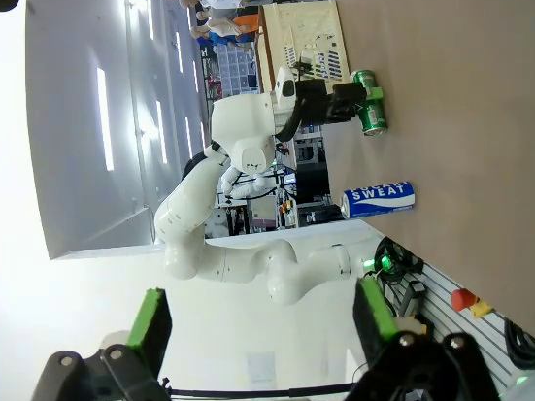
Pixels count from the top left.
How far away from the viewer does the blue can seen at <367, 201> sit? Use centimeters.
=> 55.8 cm from the camera.
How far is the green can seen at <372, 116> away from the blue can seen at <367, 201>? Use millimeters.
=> My estimate is 181 mm.
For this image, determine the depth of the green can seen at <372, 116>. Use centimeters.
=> It's 63.5 cm away.
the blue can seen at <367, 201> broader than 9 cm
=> No.
